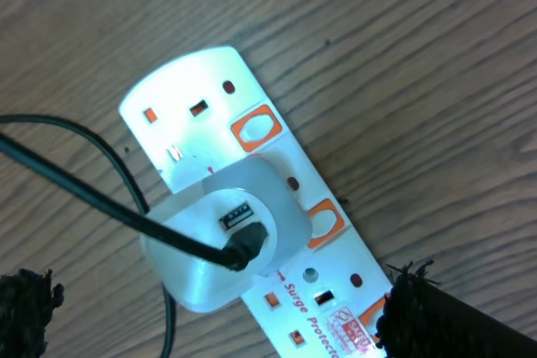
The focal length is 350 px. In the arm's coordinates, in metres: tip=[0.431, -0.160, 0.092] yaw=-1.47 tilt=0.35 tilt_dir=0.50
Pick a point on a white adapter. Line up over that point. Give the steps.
White adapter: pixel (233, 165)
Where the gripper would land: (228, 270)
Offset right in the picture ≈ -0.003 m
Offset up in the picture ≈ 0.028 m
Picture right, in the arm's axes = (cos(yaw), sin(yaw)) = (cos(-1.47), sin(-1.47)) = (0.101, -0.995)
Picture up, in the arm's axes = (-sin(yaw), cos(yaw)) = (0.995, 0.101)
Move = offset right · picture right + offset up · picture up = -0.003 · (0.101, -0.995) + 0.028 · (0.995, 0.101) = (0.028, 0.006) m
Target = tip + move = (0.431, -0.160) + (0.028, 0.006) = (0.459, -0.154) m
Distance to move = √(0.028² + 0.006²) = 0.029 m
Lined up already (within 0.02 m)? 0.029 ≥ 0.02, so no
